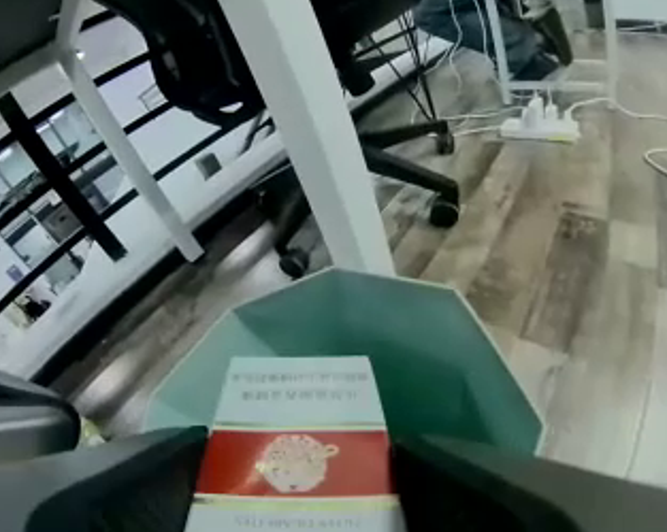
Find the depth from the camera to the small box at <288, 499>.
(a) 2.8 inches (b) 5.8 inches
(a) 2.8 inches
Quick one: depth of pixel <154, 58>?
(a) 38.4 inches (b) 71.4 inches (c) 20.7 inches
(c) 20.7 inches
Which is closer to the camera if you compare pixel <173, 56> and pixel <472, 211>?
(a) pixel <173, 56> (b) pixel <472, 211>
(a) pixel <173, 56>
